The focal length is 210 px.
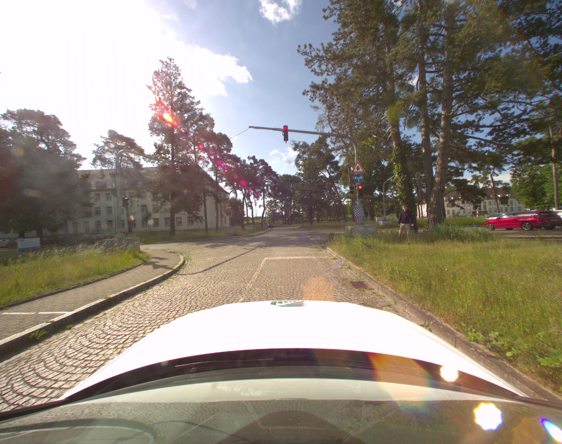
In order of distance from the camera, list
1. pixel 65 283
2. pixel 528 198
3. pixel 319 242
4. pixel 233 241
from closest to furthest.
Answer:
pixel 65 283 < pixel 319 242 < pixel 233 241 < pixel 528 198

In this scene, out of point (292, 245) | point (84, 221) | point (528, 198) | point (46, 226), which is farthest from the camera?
point (528, 198)

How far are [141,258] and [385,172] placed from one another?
1659 inches

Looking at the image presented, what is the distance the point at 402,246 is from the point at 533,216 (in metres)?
15.2

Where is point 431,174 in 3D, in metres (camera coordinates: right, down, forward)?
(8.67, -2.71, 12.43)

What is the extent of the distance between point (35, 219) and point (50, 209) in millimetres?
2596

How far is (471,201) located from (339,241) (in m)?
32.9

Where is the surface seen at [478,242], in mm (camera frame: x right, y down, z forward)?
(6849, 764, 7424)

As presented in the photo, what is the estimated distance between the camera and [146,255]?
11334 millimetres

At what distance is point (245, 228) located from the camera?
1517 inches

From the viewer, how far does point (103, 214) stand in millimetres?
53163

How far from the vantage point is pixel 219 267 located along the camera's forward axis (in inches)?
303

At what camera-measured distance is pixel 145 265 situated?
8720mm

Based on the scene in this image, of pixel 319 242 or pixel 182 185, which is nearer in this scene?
pixel 319 242

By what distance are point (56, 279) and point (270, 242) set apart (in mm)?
12230

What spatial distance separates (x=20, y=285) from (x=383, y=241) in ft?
40.2

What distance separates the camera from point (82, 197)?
25.6 meters

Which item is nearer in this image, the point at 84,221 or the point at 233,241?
the point at 233,241

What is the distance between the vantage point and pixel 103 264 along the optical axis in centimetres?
730

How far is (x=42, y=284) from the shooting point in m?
5.44

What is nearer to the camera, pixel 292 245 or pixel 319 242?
pixel 292 245

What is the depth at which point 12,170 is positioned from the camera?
22991 millimetres

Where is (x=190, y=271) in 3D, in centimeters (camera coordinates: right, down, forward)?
(-351, 184, 778)
